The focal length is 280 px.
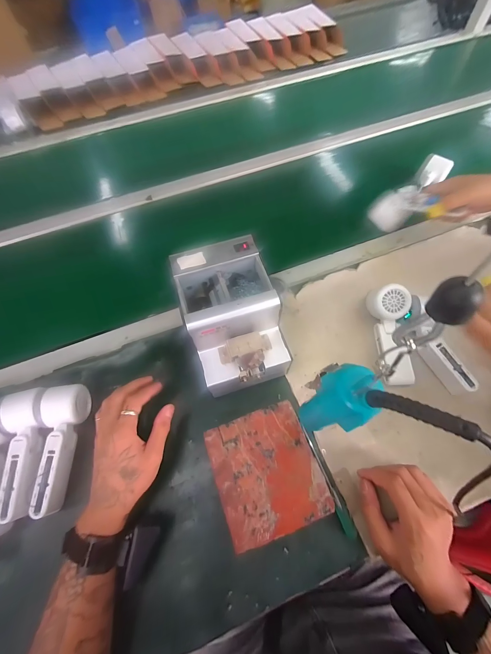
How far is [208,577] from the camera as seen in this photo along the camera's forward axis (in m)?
0.350

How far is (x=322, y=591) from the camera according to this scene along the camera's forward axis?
43.9 cm

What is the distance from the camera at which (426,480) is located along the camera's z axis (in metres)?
0.348

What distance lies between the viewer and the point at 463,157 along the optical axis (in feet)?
2.420

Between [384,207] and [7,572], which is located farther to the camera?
[384,207]

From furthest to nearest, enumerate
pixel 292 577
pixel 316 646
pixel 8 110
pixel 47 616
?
pixel 8 110 > pixel 316 646 > pixel 292 577 > pixel 47 616

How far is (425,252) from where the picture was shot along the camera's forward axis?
51.6cm

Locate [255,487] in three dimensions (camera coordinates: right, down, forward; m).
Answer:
(0.012, 0.204, 0.357)

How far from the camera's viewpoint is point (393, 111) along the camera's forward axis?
4.140 feet

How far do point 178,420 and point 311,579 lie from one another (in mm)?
266

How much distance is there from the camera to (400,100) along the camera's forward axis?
4.000 ft

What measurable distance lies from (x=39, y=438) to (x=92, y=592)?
0.209 meters

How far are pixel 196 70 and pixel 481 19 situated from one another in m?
0.922

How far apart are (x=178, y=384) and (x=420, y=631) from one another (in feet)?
1.432

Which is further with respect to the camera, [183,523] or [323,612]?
[323,612]

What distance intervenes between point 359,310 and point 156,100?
885 mm

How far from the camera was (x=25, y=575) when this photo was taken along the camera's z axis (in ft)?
1.258

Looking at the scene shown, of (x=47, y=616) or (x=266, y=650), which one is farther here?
(x=266, y=650)

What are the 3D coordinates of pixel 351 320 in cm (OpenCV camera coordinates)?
(18.8, -1.2, 49.9)

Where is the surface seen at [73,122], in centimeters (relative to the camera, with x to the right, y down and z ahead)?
(-48.7, -57.9, 79.5)

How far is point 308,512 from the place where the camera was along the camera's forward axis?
1.123 feet

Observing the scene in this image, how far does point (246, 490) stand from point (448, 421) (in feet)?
0.924

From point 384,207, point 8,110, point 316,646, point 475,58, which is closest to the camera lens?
point 316,646
